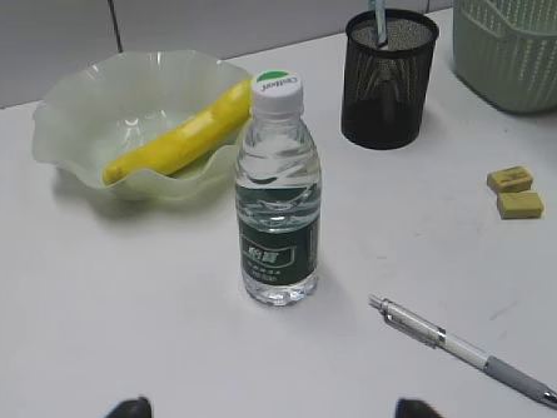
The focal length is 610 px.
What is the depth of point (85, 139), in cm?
59.0
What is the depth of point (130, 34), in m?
0.661
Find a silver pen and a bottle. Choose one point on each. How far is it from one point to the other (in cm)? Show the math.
Silver pen: pixel (397, 316), depth: about 43.9 cm
Bottle: pixel (277, 169), depth: about 37.2 cm
Offset across the image: about 12.8 cm
Depth offset = 43.9 - 37.2 = 6.7 cm
Total distance = sqrt(offset across the image^2 + depth offset^2) = sqrt(12.8^2 + 6.7^2) = 14.4 cm
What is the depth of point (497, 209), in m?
0.520
